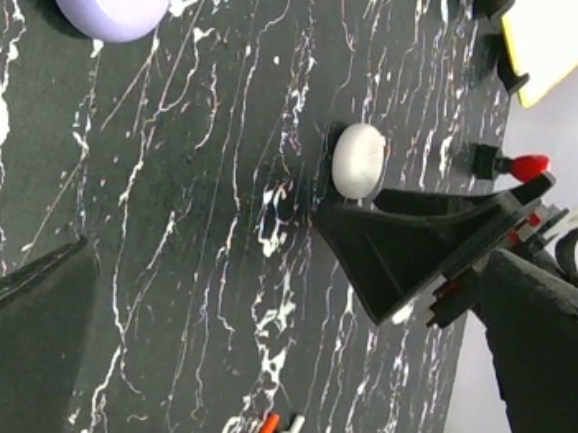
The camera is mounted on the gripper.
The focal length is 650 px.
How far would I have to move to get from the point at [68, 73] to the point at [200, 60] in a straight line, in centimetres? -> Just about 7 centimeters.
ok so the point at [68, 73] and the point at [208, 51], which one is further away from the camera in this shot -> The point at [208, 51], by depth.
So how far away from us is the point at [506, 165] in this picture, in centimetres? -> The depth is 71 centimeters.
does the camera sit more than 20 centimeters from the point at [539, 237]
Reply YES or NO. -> YES.
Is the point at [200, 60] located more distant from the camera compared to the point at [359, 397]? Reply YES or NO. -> NO.
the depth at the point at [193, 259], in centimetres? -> Approximately 31 centimeters.
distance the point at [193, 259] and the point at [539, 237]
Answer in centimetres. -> Around 18 centimeters.
